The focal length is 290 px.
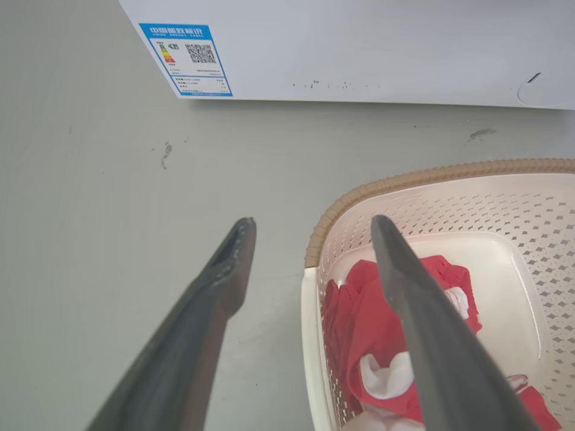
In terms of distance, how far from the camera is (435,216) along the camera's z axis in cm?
29.3

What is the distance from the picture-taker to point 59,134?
0.487 m

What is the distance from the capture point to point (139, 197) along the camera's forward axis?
0.437 meters

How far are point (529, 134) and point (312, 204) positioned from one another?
0.335 metres

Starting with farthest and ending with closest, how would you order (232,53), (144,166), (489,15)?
1. (144,166)
2. (232,53)
3. (489,15)

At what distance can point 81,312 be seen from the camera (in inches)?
15.36

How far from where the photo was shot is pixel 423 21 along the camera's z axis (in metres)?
0.275

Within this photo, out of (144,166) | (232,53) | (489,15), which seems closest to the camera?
(489,15)

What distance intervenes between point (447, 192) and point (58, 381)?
472 mm

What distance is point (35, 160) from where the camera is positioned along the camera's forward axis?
47.8cm

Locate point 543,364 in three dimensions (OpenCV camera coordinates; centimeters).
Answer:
(28.8, 17.1, 29.9)

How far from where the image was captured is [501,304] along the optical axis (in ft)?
1.062

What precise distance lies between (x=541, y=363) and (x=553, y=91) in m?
0.346

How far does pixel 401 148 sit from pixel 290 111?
177 mm

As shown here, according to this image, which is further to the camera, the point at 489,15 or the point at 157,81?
the point at 157,81

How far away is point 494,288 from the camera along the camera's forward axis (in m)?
0.331

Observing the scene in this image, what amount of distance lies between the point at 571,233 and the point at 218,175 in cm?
43.2

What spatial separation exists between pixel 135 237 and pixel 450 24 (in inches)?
17.80

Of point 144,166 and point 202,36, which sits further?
point 144,166

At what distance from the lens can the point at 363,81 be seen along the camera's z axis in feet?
1.210

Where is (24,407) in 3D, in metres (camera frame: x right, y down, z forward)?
(-0.301, 0.220, 0.359)

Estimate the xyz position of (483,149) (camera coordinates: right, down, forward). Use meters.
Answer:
(0.282, -0.095, 0.392)

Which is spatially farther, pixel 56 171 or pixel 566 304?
pixel 56 171
